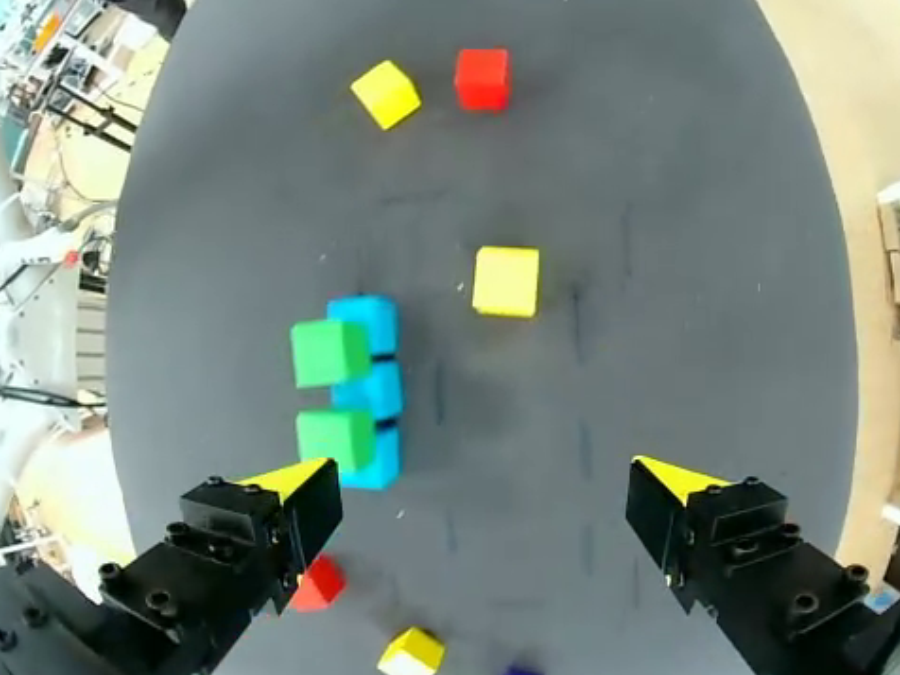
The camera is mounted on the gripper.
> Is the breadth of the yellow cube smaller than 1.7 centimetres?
Nope
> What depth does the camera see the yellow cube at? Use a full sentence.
The yellow cube has a depth from the camera of 20 centimetres.
